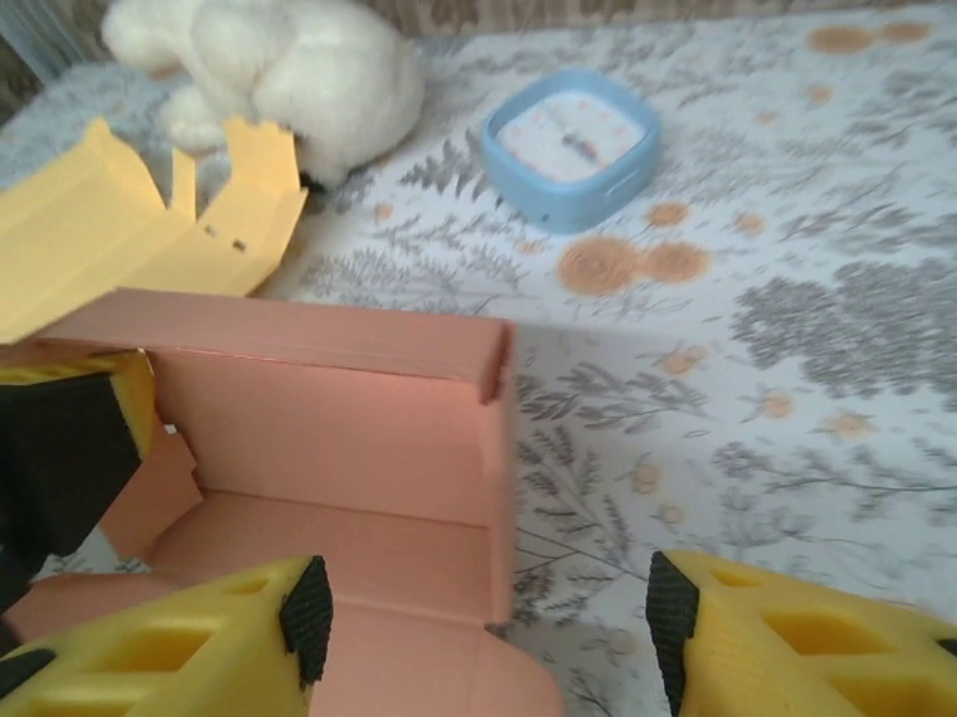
**Is the salmon-pink cardboard box seen at (344, 436) or the white plush toy located farther from the gripper's fingertips?**
the white plush toy

**to bring the salmon-pink cardboard box seen at (344, 436) to the blue clock, closer to camera or farther from camera?**
farther

**For the blue clock to come in line with the fixed gripper, does it have to move right? Reply YES or NO.**
NO

**To put the blue clock at the salmon-pink cardboard box seen at (344, 436), which way in the frame must it move? Answer with up or down.**
down

